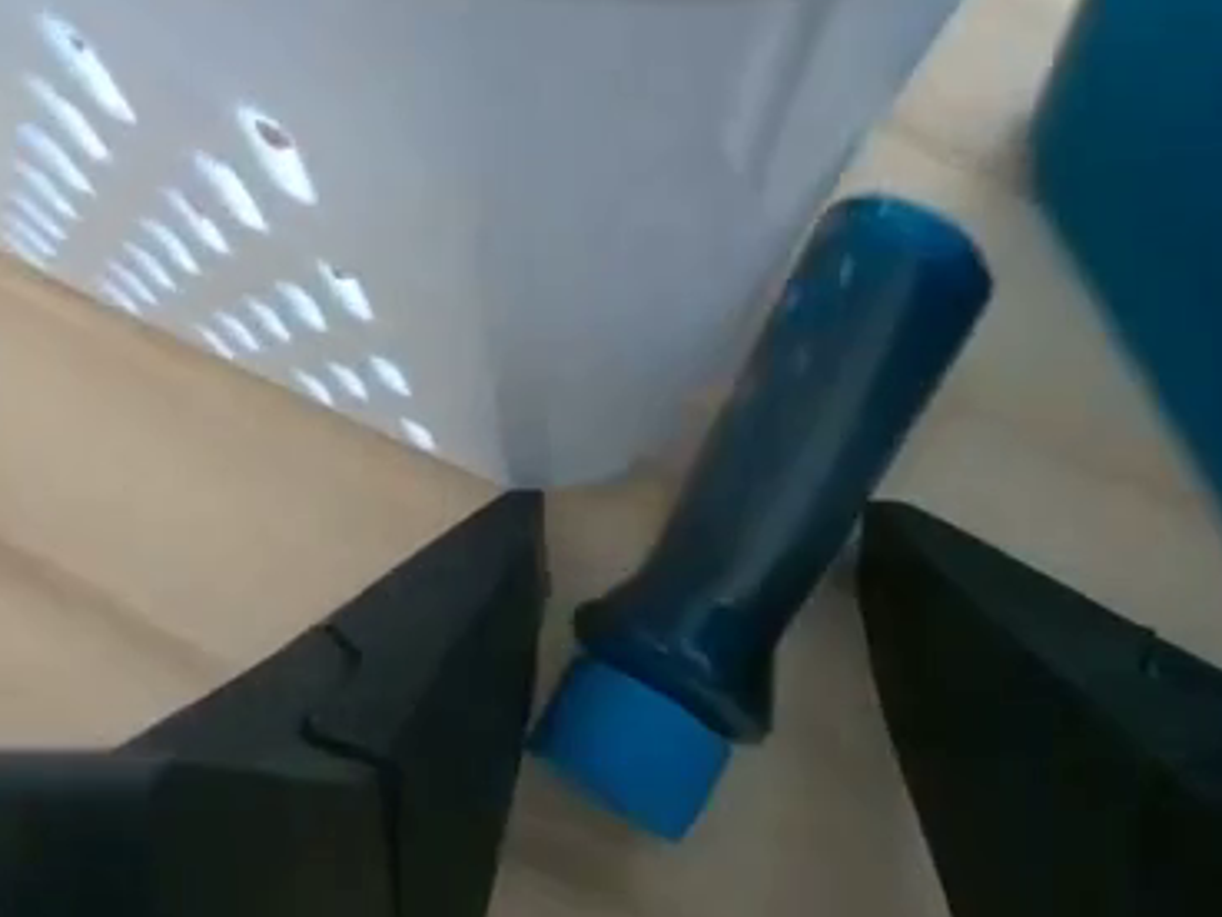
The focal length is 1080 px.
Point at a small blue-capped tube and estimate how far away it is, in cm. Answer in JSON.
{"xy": [778, 513], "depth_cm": 9.0}
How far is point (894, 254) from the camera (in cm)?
8.8
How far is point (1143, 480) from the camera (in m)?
0.117
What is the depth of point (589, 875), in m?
0.097
